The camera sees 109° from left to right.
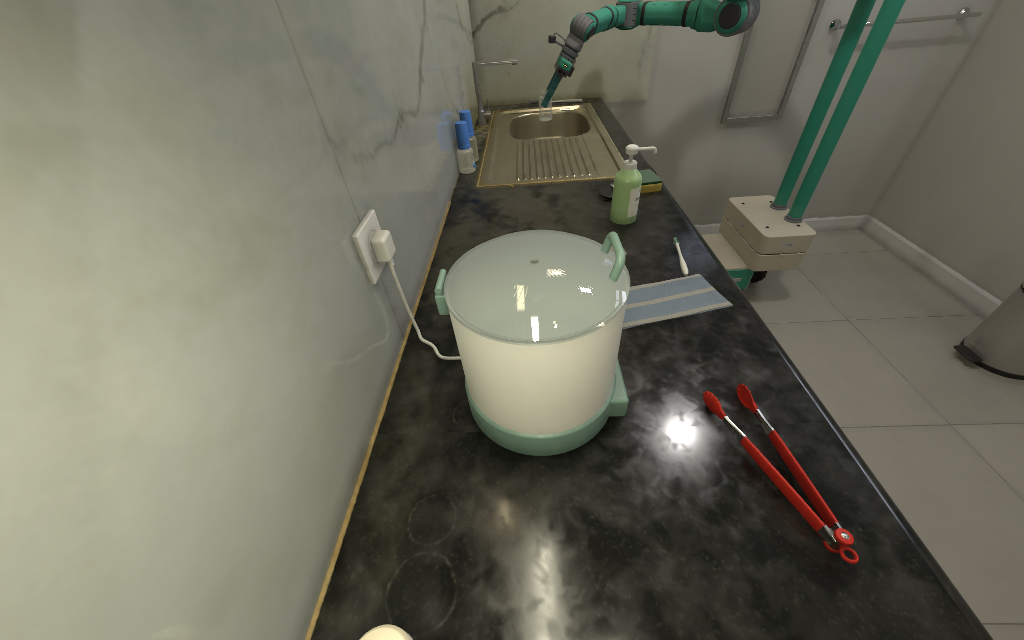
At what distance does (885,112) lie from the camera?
2.031 meters

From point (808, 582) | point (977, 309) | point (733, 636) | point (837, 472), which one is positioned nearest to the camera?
point (733, 636)

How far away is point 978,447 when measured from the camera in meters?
1.361

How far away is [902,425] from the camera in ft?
4.741

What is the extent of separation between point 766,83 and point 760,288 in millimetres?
1079

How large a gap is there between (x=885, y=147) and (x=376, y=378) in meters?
3.046

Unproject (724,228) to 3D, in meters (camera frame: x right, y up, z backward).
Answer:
(1.206, 0.519, -2.111)

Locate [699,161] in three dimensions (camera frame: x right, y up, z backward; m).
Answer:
(1.119, 0.946, -2.221)

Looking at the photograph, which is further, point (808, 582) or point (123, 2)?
point (808, 582)

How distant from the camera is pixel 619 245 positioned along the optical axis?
40.3cm

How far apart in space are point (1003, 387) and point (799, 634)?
211.1 cm

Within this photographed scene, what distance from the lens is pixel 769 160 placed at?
2210mm

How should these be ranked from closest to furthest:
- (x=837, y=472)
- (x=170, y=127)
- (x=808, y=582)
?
(x=170, y=127), (x=808, y=582), (x=837, y=472)

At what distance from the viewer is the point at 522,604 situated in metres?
0.389

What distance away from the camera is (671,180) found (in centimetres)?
229.9

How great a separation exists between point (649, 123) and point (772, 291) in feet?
3.831

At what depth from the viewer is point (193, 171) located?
276 millimetres

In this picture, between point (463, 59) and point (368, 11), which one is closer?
point (368, 11)

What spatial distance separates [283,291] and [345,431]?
20.1 centimetres

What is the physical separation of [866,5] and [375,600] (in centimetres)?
230.2

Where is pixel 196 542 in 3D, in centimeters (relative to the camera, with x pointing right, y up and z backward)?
(-22.5, -15.9, -26.5)

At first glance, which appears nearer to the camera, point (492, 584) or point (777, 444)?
point (492, 584)

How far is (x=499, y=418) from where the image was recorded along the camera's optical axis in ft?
1.570
